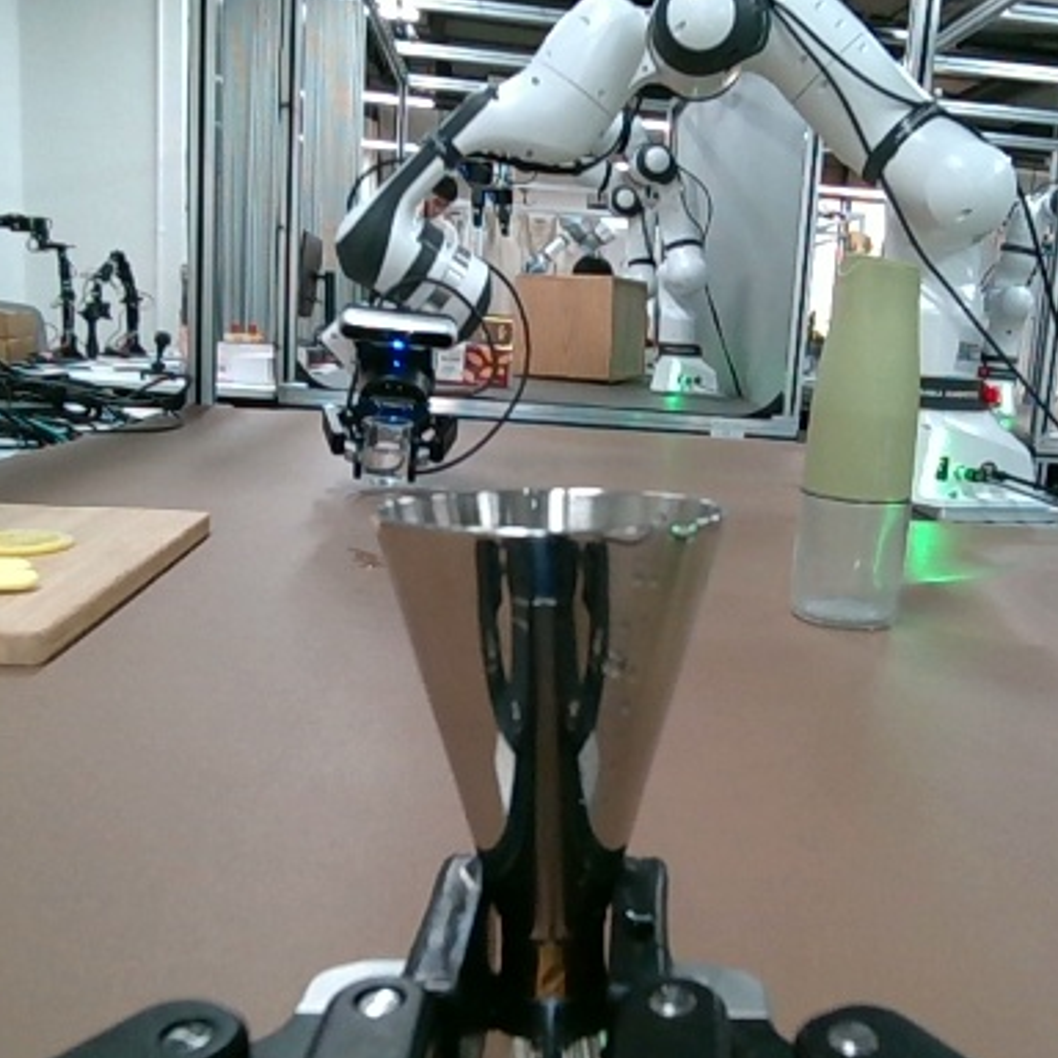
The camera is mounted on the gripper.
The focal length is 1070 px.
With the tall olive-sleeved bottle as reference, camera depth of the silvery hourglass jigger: closer.
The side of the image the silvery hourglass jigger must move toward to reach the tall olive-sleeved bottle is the right.
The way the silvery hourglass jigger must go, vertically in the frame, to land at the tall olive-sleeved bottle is up.
